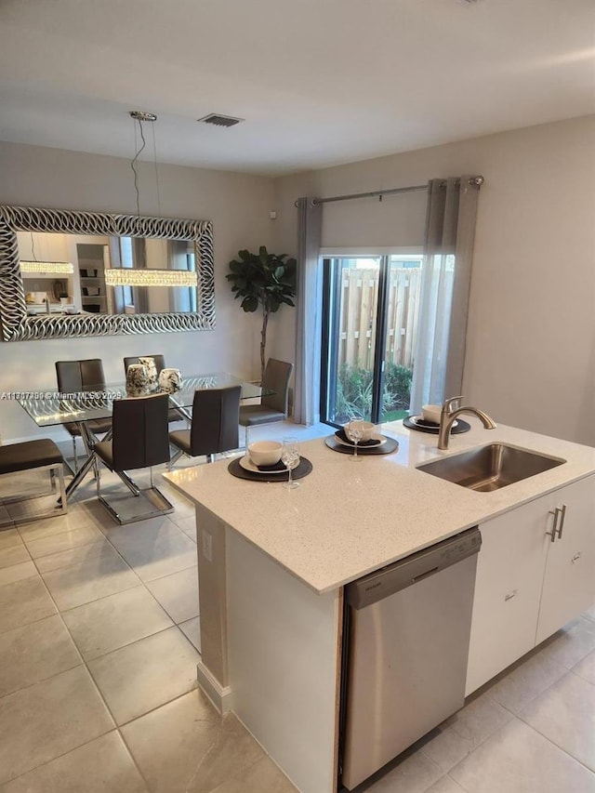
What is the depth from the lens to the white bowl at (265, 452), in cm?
213.1
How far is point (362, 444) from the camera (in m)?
2.504
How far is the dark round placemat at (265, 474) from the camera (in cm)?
210.9
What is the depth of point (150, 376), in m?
4.180
